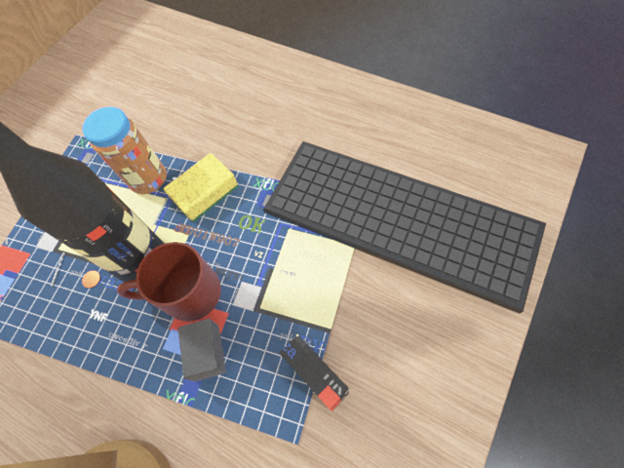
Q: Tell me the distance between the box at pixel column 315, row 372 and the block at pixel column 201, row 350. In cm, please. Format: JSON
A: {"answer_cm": 14.4}
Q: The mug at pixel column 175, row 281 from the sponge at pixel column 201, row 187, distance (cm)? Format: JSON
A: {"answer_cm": 13.5}
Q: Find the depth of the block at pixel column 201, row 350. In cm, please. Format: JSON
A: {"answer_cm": 46.1}
